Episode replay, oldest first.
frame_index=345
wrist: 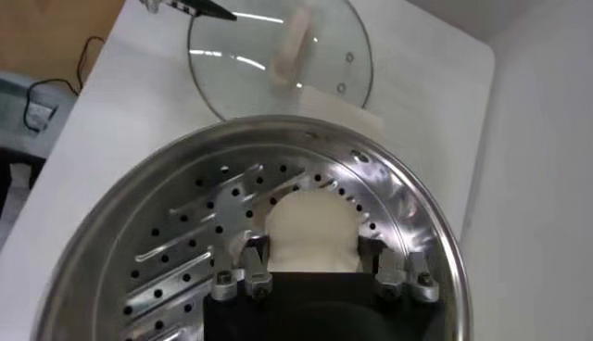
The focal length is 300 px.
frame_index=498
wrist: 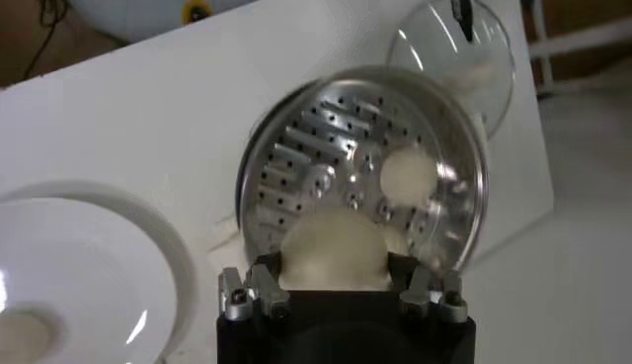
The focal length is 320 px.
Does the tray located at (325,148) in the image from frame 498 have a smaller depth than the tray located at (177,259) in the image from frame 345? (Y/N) N.
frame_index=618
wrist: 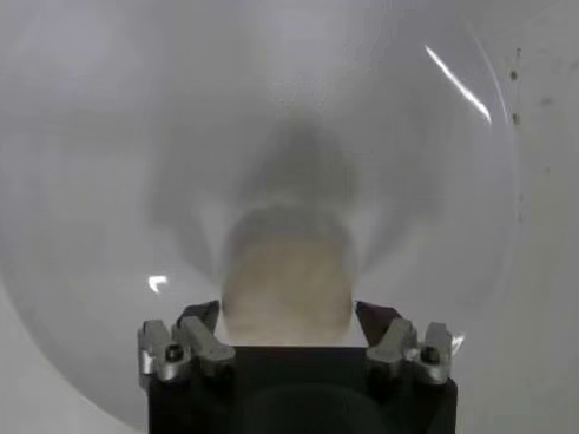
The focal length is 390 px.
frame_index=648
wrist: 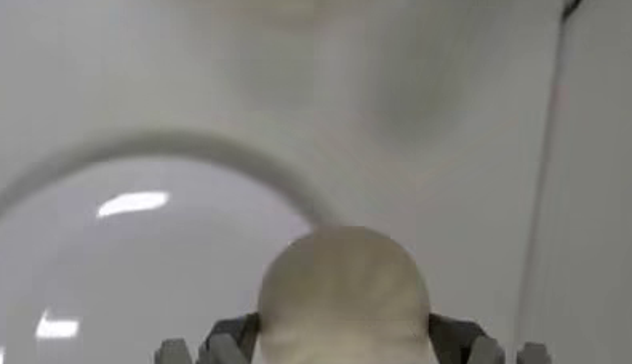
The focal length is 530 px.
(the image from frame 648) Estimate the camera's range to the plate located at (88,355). Roughly 38.4 cm.
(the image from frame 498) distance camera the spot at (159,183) Roughly 48.1 cm.
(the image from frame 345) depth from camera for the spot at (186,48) Roughly 42.7 cm.
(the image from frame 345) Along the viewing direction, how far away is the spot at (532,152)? Roughly 44.5 cm.
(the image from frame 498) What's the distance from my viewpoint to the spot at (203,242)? Roughly 51.4 cm.
